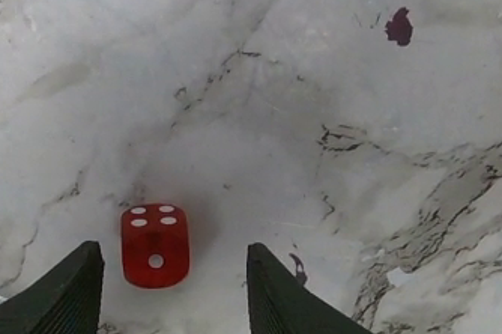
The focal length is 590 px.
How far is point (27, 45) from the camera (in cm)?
14.6
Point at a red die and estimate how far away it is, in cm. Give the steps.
Location: (157, 226)
Edge pixels: (153, 205), (157, 288)
Apparent span = √((157 − 153)² + (288 − 205)²) = 83 px
Actual span ≈ 2.2 cm
Distance = focal length × actual span / apparent span = 590 × 2.2 / 83 = 15.6 cm
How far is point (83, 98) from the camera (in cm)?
15.2
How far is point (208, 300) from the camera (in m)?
0.179
